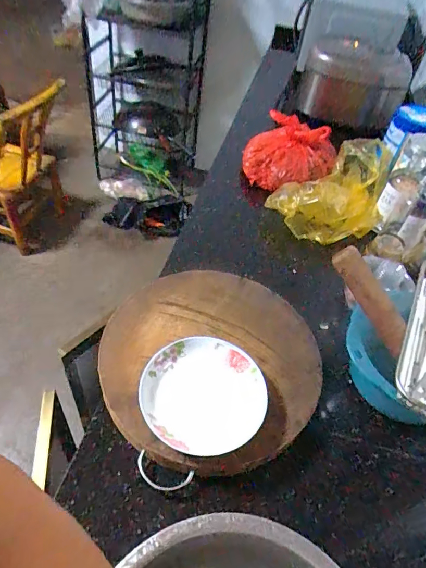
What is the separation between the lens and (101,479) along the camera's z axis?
21.96 inches

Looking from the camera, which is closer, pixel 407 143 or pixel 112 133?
pixel 407 143

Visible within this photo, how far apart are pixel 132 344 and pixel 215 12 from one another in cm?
170.2

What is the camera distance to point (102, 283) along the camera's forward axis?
1.863m

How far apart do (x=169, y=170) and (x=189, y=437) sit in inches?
69.72

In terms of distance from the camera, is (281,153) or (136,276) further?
(136,276)

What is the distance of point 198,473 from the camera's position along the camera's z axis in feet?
1.804

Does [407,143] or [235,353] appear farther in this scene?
[407,143]

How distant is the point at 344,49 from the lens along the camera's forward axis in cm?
120.2

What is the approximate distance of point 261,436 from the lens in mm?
569

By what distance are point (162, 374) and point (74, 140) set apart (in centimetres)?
192.2

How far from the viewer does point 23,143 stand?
62.35 inches

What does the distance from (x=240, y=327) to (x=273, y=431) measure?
184mm

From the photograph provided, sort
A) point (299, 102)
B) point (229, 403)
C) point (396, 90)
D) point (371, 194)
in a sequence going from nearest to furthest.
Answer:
point (229, 403)
point (371, 194)
point (396, 90)
point (299, 102)

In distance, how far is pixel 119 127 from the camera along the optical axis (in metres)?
2.066

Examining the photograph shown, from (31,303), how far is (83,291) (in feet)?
0.720

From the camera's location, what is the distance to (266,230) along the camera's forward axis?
95.1cm

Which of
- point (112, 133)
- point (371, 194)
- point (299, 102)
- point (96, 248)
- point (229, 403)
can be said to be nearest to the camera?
point (229, 403)

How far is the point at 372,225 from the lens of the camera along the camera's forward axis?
90.0cm

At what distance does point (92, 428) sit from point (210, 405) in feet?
0.584

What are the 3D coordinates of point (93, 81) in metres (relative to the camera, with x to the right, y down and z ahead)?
(-0.550, -0.934, 1.859)

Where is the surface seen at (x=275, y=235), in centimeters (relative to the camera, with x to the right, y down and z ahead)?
(14.6, -11.2, 94.1)

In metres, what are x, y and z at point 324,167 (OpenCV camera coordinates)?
(0.282, -0.295, 1.022)
